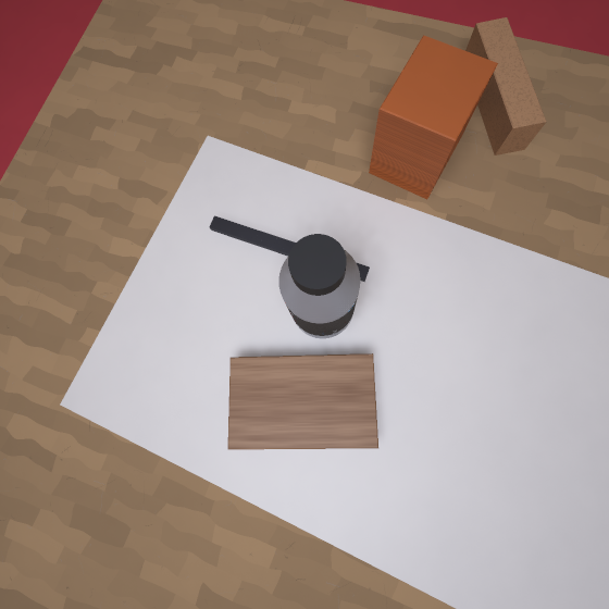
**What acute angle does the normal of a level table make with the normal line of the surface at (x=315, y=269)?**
0 deg

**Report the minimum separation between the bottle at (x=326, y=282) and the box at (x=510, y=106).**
6.7 inches

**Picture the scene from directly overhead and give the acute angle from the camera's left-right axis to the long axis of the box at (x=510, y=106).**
80 deg

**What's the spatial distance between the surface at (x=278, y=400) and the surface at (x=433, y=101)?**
8.9 inches

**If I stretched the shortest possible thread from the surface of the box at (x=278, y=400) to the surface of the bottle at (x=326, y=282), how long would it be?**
0.6 inches

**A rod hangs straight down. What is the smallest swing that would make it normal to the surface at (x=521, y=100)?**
0 deg

